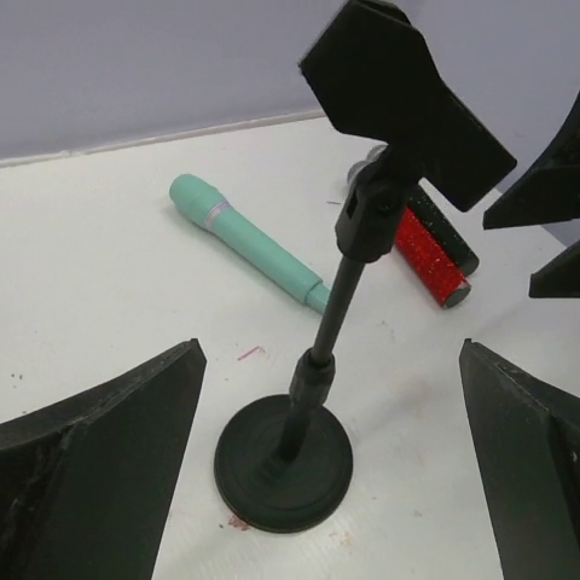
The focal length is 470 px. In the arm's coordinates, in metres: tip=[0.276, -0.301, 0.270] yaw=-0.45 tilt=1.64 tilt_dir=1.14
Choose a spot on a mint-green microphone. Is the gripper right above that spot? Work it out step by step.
Mint-green microphone: pixel (198, 199)
Going straight down, the gripper lands at: (253, 569)
Offset right in the picture ≈ -0.111 m
Offset up in the picture ≈ 0.335 m
Picture right, in the arm's axes = (cos(yaw), sin(yaw)) = (cos(-0.45), sin(-0.45)) = (0.900, -0.435)
Picture up, in the arm's axes = (-sin(yaw), cos(yaw)) = (0.435, 0.900)
Move = offset right × picture right + offset up × picture up = -0.111 × (0.900, -0.435) + 0.335 × (0.435, 0.900) = (0.046, 0.350) m
Target = tip + move = (0.276, -0.301) + (0.046, 0.350) = (0.322, 0.049) m
Distance to move = √(0.046² + 0.350²) = 0.353 m
Lined up (within 0.02 m)? 0.353 ≥ 0.02, so no
